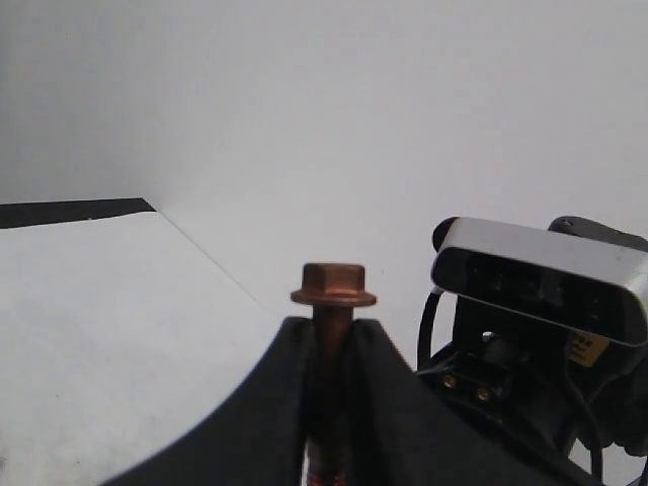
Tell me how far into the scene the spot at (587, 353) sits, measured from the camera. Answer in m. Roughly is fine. Maybe 0.21m.
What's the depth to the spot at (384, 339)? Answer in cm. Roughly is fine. Somewhere near 10cm.
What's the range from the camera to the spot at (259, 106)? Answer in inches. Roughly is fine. Roughly 31in.
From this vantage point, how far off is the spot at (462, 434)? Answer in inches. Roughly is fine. It's roughly 3in from the lens.
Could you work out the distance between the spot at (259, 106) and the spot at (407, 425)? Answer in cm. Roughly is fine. Estimated: 74cm.
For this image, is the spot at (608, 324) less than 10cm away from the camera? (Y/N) N
